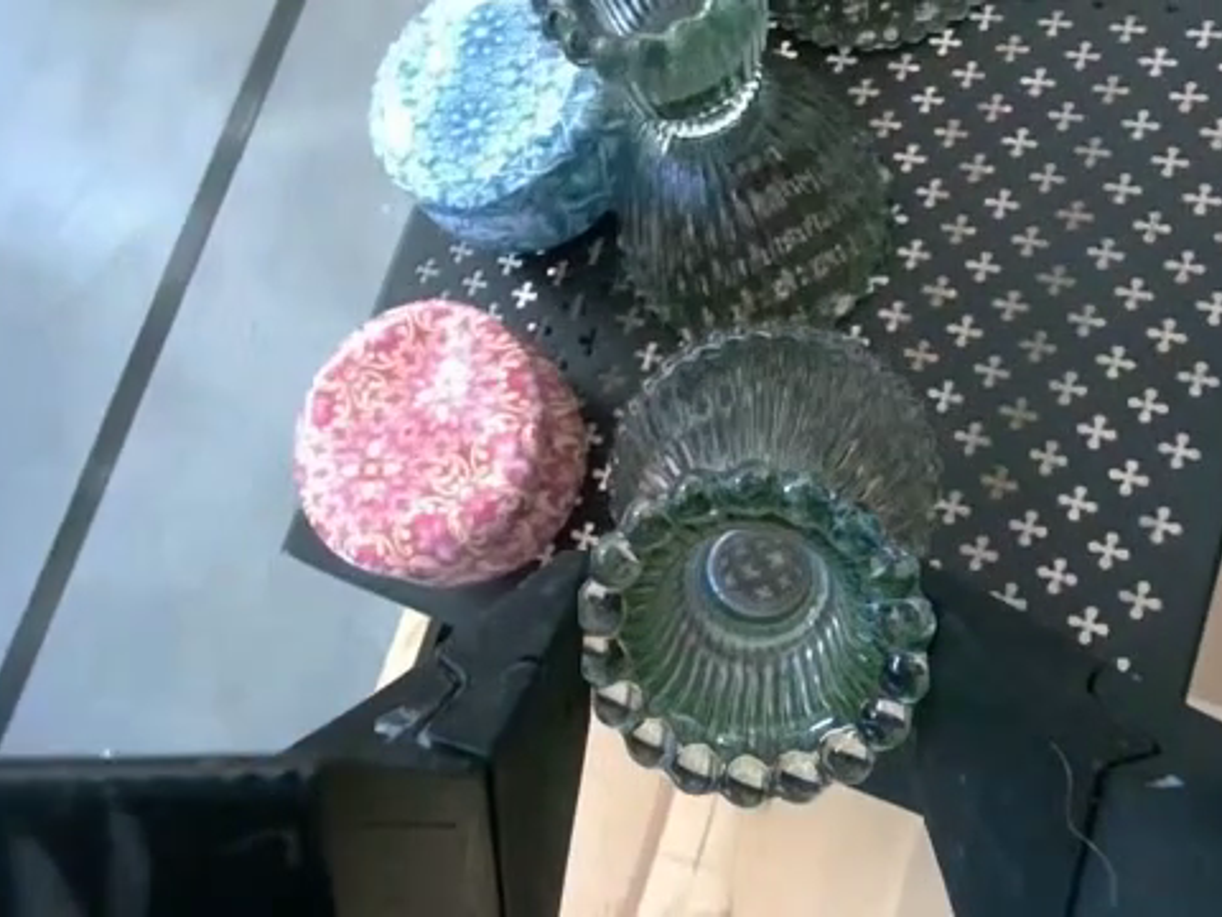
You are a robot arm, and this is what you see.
Q: narrower than 3 centimeters, the round holder at x=441, y=431? True or false?
A: false
